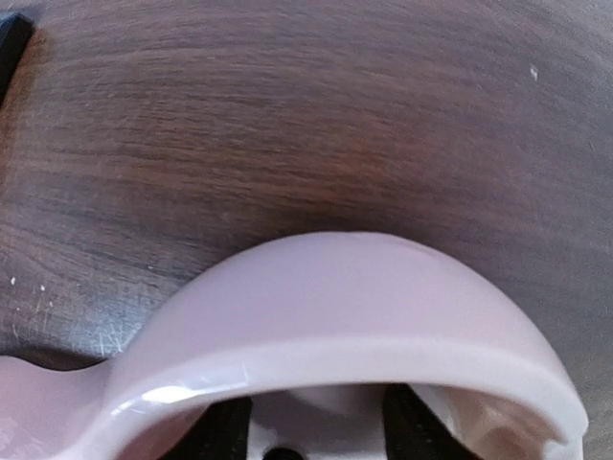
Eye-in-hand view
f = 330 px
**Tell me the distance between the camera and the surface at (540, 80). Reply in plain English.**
Relative to the camera, the surface at (540, 80) sits at a depth of 93 millimeters.

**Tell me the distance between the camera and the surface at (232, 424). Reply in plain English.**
Relative to the camera, the surface at (232, 424) sits at a depth of 69 millimeters.

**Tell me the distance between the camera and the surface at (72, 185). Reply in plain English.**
Relative to the camera, the surface at (72, 185) sits at a depth of 98 millimeters.

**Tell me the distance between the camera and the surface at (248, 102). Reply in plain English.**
Relative to the camera, the surface at (248, 102) sits at a depth of 96 millimeters.

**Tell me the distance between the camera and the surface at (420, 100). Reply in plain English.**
Relative to the camera, the surface at (420, 100) sits at a depth of 94 millimeters.

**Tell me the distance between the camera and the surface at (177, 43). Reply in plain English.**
Relative to the camera, the surface at (177, 43) sits at a depth of 96 millimeters.

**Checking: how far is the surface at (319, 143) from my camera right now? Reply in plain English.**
The distance between the lens and the surface at (319, 143) is 95 millimeters.

